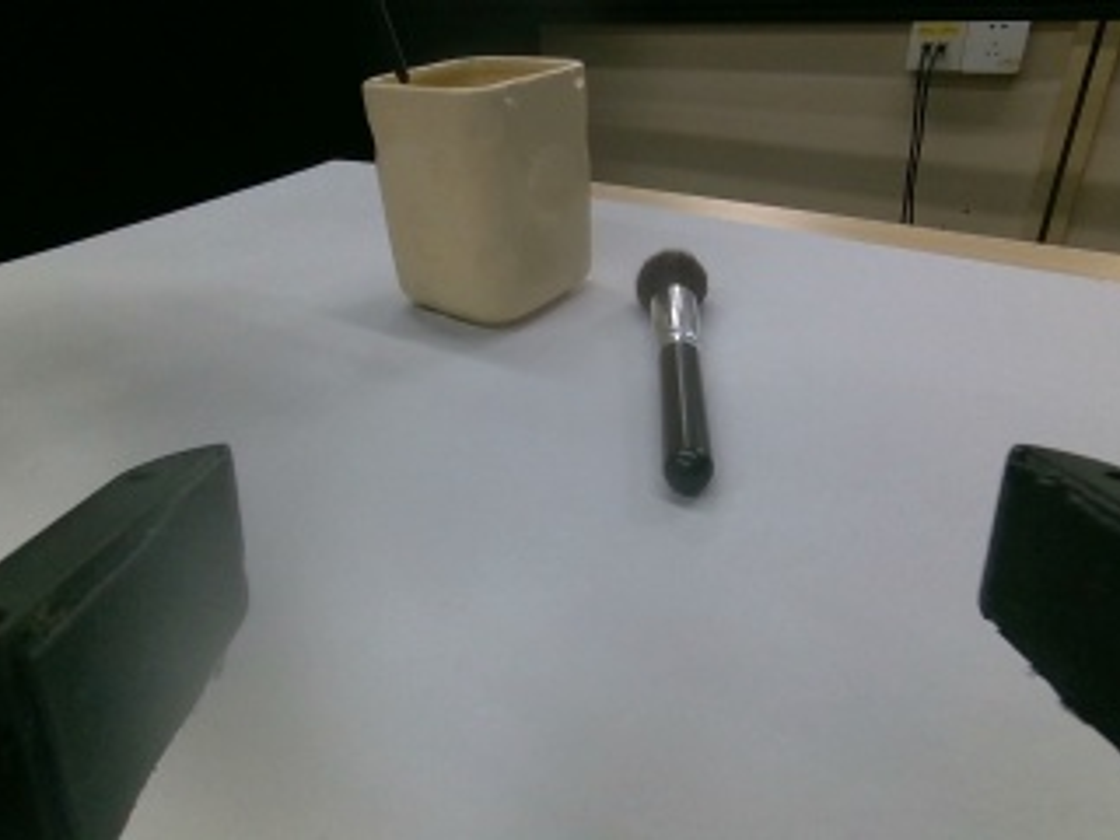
Query: How far apart, point to point, are the brush located at (680, 376) and the cup located at (481, 187)?
Result: 12 cm
Query: How wide is the cup from the gripper's point of view?
Result: 10 cm
